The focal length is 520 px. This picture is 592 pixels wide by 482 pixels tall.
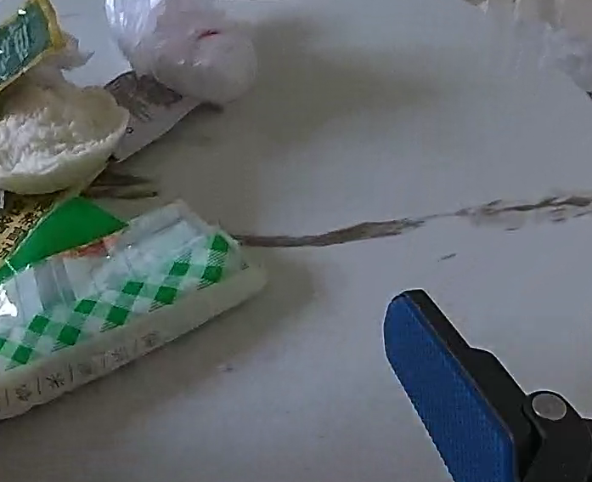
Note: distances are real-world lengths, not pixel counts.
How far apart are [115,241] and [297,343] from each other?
76 mm

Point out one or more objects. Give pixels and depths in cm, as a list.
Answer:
- green-checked bag (100, 319): 15.7 cm

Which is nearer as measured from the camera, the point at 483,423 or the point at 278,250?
the point at 483,423

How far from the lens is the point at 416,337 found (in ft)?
0.352

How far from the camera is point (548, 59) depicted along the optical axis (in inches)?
10.40

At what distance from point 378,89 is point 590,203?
11.9 centimetres

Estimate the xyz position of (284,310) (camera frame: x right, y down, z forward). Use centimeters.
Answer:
(-0.4, 2.4, 18.1)

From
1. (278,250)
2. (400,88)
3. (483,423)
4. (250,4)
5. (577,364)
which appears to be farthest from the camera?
(250,4)

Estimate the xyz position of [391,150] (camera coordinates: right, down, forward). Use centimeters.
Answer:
(4.3, -3.8, 22.7)

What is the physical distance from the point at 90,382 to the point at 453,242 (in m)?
0.138

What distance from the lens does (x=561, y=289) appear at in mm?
179

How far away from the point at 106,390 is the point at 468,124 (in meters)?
0.190

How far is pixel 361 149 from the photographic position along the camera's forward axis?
0.227 meters

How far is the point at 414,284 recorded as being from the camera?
18.5 centimetres

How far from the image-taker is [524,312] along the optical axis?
175 millimetres

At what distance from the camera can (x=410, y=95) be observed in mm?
248

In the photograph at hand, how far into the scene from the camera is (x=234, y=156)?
0.748ft

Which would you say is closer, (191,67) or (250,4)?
(191,67)
